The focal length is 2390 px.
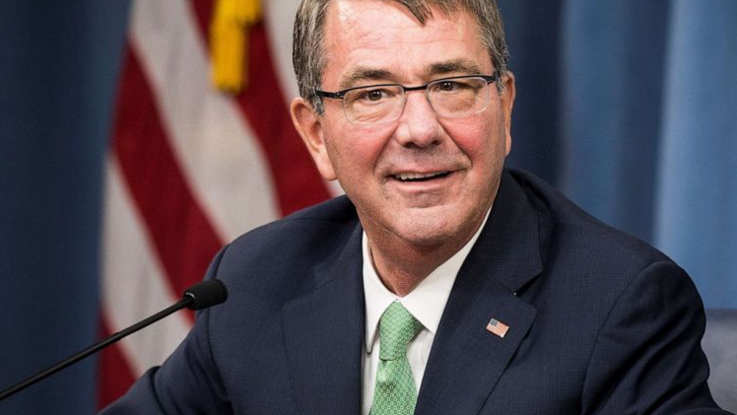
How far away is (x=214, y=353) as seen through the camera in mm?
4019

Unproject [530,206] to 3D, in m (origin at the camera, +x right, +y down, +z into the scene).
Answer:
(0.27, 0.00, 3.93)

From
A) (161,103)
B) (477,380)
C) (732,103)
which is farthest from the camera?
(161,103)

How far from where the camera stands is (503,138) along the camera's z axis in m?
3.79

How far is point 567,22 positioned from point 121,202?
4.73ft

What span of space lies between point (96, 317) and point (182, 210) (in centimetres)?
80

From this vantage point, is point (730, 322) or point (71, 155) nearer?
point (730, 322)

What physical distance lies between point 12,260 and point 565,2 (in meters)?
2.02

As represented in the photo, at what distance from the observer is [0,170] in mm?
6901

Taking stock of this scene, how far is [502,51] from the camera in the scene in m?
3.81

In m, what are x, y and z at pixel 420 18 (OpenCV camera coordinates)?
(0.08, -0.28, 3.58)

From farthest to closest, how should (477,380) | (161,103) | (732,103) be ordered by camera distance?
(161,103), (732,103), (477,380)

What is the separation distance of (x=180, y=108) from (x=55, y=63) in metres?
0.79

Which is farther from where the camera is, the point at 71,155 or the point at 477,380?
the point at 71,155

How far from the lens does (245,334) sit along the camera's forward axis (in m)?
4.00

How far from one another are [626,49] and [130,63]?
151 cm

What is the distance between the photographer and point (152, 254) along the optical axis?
6467 mm

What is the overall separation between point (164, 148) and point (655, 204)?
1.45 metres

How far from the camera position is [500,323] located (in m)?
3.59

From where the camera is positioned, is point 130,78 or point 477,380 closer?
point 477,380

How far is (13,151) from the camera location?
6.90 m

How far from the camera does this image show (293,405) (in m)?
3.77

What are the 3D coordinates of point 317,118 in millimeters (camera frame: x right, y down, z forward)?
(-85, -148, 3997)
